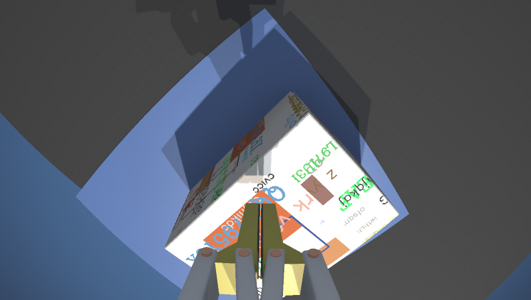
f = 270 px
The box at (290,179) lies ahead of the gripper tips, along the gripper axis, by 1.1 in.
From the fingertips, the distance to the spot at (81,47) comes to 9.7 in.
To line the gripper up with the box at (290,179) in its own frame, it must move 0.4 in up.
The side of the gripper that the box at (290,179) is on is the right.
